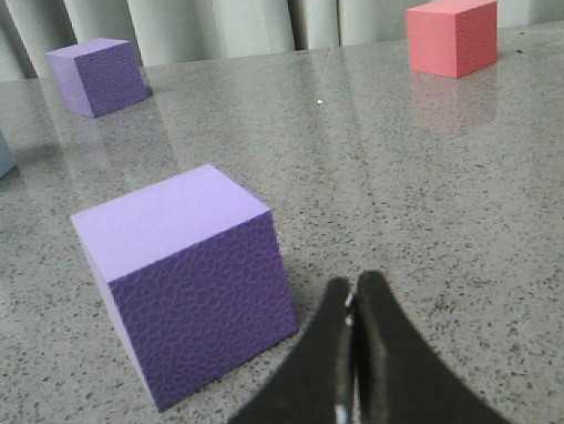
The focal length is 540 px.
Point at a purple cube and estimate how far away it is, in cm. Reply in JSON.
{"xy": [184, 274], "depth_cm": 19.3}
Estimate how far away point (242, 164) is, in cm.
39.4
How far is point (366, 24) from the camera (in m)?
0.674
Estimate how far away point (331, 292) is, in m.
0.104
